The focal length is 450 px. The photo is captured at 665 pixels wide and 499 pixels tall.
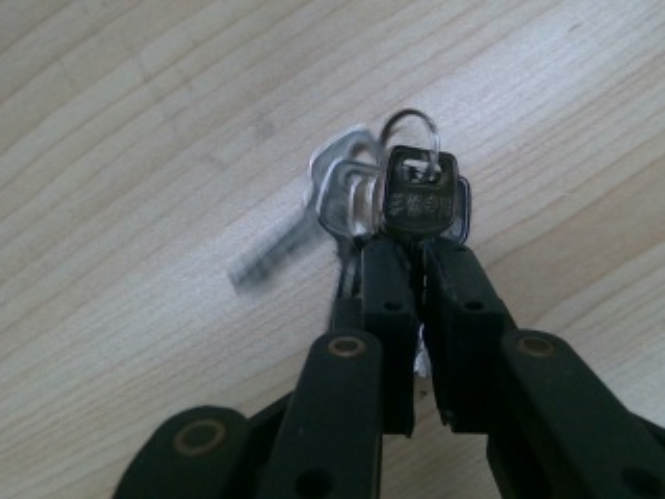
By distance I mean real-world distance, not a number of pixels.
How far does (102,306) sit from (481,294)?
0.097 metres

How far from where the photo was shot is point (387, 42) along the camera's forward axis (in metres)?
0.117

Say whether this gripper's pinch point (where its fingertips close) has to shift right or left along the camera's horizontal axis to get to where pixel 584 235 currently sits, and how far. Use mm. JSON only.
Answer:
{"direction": "right", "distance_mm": 45}

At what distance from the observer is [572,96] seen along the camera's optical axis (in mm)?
111

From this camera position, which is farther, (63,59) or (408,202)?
(63,59)

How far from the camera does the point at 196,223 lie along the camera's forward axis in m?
0.120

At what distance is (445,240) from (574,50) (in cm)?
6.5

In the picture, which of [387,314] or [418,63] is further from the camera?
[418,63]

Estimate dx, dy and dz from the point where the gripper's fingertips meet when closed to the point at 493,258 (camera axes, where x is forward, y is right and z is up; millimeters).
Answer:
(0, 22, 4)

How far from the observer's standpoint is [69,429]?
12.1cm

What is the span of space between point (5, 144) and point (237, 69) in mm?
66

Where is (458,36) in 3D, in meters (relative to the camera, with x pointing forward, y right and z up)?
(0.115, 0.033, 0.056)

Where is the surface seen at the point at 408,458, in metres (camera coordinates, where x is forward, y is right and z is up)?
(0.111, 0.019, -0.052)

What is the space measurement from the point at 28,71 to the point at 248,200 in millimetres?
71

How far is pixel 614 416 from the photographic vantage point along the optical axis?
52mm

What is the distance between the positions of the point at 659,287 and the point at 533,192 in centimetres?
4.0

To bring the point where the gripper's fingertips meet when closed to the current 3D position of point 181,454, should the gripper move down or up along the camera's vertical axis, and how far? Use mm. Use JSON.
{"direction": "down", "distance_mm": 18}

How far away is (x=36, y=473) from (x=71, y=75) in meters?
0.105

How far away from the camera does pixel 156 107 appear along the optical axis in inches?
4.83

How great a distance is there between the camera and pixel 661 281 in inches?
4.20

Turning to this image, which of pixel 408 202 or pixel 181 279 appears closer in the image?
pixel 408 202

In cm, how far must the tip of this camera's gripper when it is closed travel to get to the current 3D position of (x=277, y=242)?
3.4

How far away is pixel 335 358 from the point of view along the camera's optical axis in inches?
2.65

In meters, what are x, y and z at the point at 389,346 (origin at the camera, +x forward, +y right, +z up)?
(0.076, 0.010, -0.016)

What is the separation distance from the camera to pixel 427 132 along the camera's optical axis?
11.5 cm
